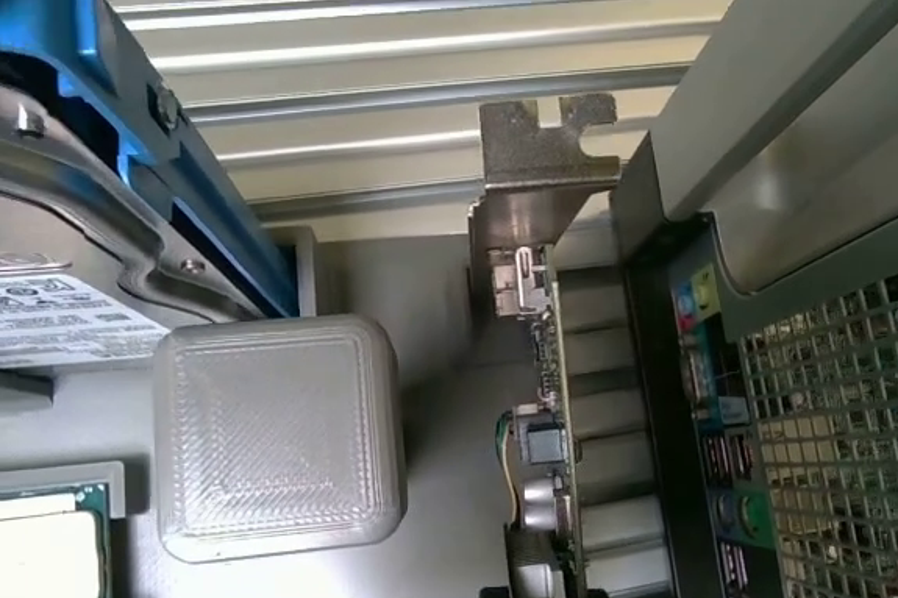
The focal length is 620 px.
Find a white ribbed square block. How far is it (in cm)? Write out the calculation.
Position in the image: (281, 436)
Opposite edges: (155, 448), (399, 427)
Span in pixels = sqrt((399 - 155)^2 + (448 - 427)^2) = 245 px
Real span: about 3.0 cm
Depth = focal length * real span / span in pixels = 620 * 3.0 / 245 = 7.6 cm
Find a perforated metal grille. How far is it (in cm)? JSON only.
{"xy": [875, 511], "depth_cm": 13.2}
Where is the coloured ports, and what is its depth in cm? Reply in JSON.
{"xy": [711, 452], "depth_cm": 20.3}
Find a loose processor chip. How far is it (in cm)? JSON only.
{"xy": [49, 575], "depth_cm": 18.3}
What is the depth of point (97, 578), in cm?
18.5
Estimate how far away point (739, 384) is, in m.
0.181
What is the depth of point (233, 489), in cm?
7.4
